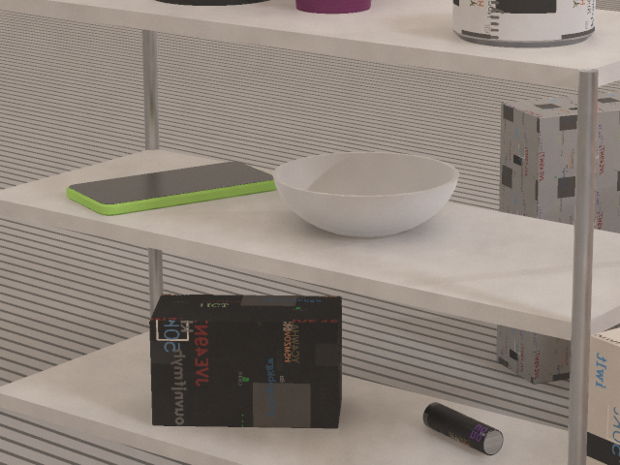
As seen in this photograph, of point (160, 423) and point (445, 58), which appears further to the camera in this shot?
point (160, 423)

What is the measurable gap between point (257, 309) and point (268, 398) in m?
0.063

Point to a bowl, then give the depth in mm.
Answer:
(365, 181), 1425 mm

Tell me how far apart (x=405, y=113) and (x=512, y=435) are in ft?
3.577

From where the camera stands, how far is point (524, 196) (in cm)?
152.2

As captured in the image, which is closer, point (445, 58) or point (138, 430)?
point (445, 58)

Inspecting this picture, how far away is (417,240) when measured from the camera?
1.346 meters

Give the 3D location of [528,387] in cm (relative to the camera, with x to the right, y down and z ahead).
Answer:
(16.3, 11.6, 153.6)

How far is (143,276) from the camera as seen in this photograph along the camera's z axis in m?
1.821

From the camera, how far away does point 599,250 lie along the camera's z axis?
4.335ft

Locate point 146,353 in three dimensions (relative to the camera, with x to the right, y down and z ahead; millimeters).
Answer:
(-126, 93, 1586)

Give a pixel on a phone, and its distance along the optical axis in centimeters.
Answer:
(170, 188), 145.0 centimeters

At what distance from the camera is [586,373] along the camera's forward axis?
117.8 cm

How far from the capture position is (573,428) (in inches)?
46.72

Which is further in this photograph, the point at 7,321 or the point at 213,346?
the point at 7,321

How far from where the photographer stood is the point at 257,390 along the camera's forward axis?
1.422 meters

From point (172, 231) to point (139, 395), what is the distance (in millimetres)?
173

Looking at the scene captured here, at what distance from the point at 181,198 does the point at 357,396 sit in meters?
0.197

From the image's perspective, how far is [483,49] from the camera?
1.197 meters
